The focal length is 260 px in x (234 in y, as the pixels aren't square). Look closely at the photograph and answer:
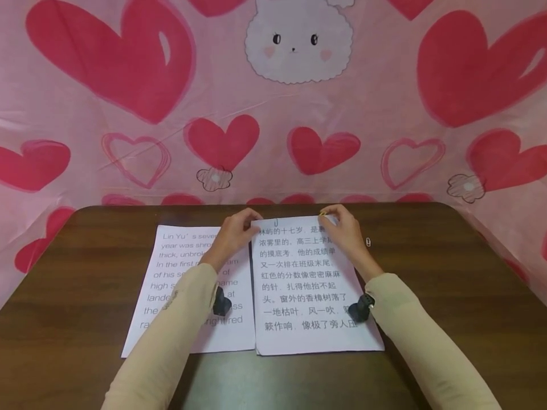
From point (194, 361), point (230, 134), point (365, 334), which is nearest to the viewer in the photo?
point (194, 361)

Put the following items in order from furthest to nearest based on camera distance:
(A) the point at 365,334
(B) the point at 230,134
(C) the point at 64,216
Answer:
(C) the point at 64,216 → (B) the point at 230,134 → (A) the point at 365,334

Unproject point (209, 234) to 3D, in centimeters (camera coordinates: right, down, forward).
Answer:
(-15.1, 7.8, 61.6)

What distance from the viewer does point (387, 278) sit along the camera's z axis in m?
0.44

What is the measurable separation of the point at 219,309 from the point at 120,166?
16.81 inches

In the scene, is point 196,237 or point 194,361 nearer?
point 194,361

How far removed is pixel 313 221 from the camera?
58.9cm

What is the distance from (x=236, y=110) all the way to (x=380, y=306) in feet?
1.50

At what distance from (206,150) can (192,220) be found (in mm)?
197

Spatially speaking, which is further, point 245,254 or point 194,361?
point 245,254

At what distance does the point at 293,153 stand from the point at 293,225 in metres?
0.18

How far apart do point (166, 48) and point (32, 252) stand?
1.767ft

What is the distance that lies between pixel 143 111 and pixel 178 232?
0.976ft

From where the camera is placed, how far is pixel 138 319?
45.0cm

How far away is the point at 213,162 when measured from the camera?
23.64 inches

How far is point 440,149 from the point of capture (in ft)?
2.06

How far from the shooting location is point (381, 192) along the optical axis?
711 millimetres

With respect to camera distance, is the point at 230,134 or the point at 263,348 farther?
the point at 230,134

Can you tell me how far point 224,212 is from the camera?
70.3 centimetres

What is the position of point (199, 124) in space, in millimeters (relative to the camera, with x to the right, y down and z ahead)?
(-151, -181, 526)

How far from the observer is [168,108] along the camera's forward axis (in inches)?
19.44

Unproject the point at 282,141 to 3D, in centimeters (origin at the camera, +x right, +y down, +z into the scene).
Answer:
(1.9, -15.5, 57.9)

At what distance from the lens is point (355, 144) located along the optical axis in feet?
1.93
